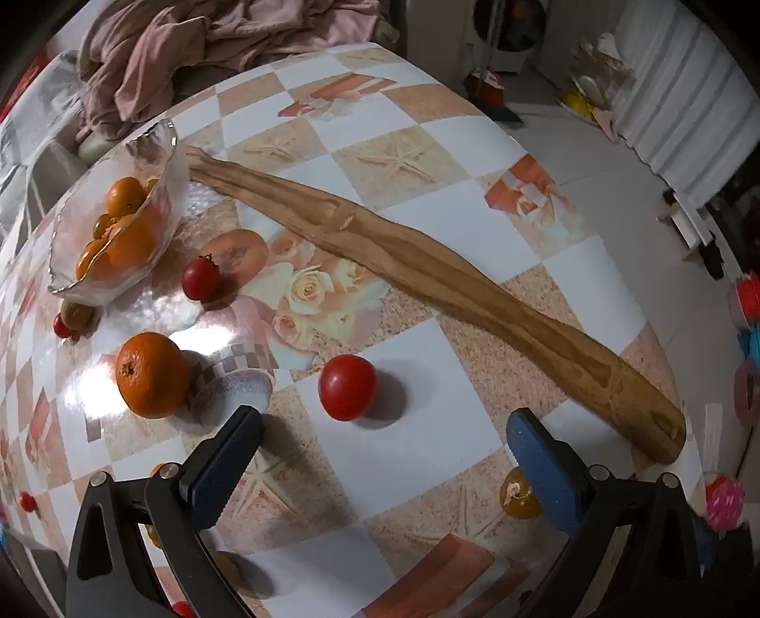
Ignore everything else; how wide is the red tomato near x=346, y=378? About 2.0 cm.
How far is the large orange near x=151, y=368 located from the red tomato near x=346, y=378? Approximately 8.0 cm.
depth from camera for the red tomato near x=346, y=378 The camera is 9.8 cm from the red tomato near x=346, y=378.
